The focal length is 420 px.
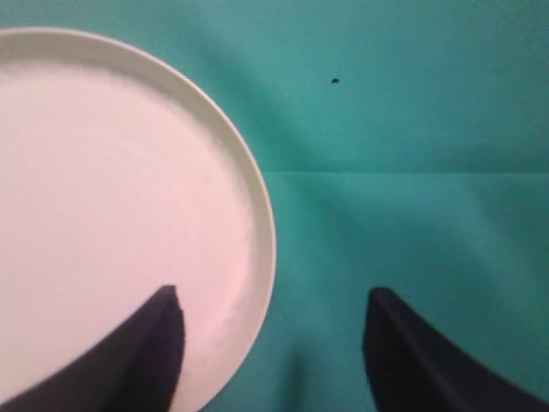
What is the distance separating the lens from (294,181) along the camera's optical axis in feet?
0.81

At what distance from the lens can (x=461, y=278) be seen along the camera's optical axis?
26.2 cm

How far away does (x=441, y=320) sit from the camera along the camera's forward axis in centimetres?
26.3

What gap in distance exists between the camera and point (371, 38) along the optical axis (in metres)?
0.24

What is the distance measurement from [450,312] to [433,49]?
15.9cm

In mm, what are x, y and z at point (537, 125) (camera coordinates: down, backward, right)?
(-39, -256, 158)

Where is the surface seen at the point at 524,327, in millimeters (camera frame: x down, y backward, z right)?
(87, -269, 157)

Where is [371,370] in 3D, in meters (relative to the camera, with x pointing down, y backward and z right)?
(0.043, -0.102, 0.023)

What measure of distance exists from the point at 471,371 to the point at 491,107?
0.22m

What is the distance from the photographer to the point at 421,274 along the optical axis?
0.26 meters

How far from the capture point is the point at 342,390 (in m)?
0.26

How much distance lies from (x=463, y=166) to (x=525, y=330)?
11.3 centimetres

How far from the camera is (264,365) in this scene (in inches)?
10.03

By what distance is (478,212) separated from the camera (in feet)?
0.85

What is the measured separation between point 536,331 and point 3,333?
314 millimetres

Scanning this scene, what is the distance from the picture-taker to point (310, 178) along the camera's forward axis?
247 mm

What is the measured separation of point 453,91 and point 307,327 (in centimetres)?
16.5

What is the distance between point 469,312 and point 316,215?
0.377ft
